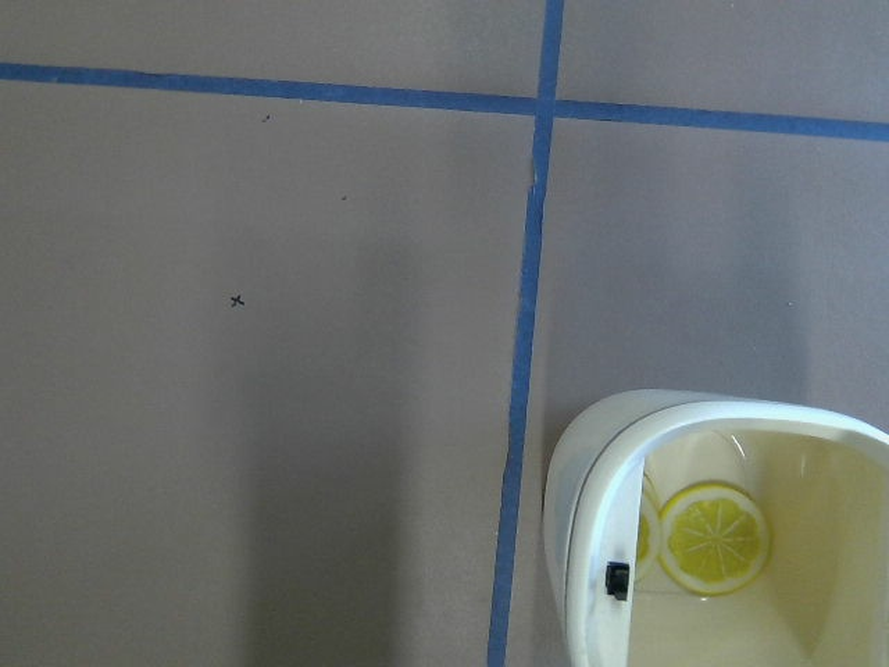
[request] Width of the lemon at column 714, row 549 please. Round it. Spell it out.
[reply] Six centimetres
